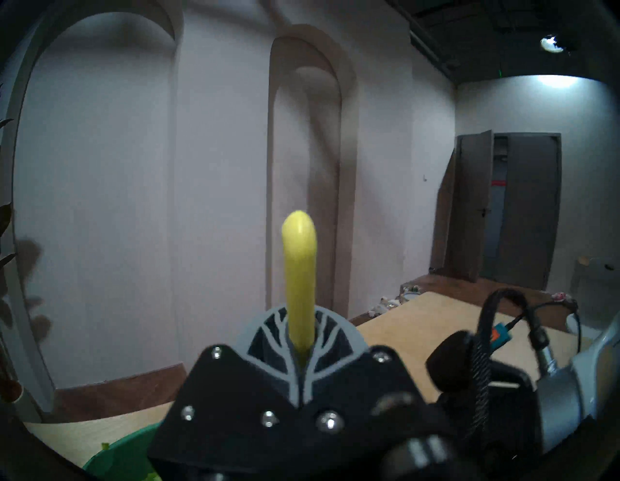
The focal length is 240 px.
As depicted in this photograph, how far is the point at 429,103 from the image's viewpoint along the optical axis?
9.464ft

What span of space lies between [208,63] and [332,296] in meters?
1.913

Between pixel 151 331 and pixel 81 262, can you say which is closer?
pixel 81 262

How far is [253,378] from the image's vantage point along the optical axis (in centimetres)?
6.7

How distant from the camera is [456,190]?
352.6 cm

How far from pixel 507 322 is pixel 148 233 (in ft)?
4.894

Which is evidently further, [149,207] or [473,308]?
[149,207]

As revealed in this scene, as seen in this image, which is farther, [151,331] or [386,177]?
[386,177]

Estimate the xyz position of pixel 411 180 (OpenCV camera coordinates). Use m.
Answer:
(1.322, -0.714, 2.813)

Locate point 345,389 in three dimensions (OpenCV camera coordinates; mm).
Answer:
(12, 42, 62)

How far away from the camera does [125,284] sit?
3.678ft

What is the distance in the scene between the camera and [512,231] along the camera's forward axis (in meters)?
3.011

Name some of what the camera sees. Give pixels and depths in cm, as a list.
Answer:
- handle (298,268): 7.7 cm

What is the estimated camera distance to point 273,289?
5.662ft

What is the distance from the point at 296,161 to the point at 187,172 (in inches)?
32.60

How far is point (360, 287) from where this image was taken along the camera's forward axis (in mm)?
2061

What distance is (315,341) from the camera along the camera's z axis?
0.303 ft

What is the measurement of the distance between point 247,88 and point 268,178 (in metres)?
0.564
